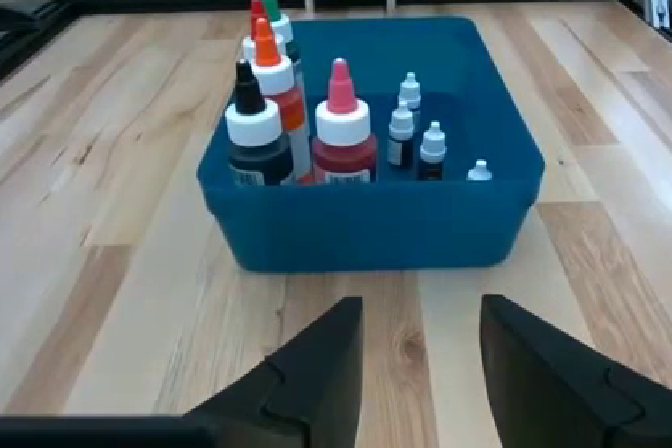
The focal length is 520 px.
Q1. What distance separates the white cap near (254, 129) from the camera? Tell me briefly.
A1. The white cap near (254, 129) lies at roughly 26.3 cm from the camera.

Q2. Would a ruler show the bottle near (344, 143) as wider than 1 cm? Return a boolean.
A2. true

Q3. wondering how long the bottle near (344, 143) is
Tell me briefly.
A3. Lengthwise, the bottle near (344, 143) comes in at around 5.9 cm.

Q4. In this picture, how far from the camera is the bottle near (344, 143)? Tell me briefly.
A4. The camera sees the bottle near (344, 143) at a depth of 26.4 cm.

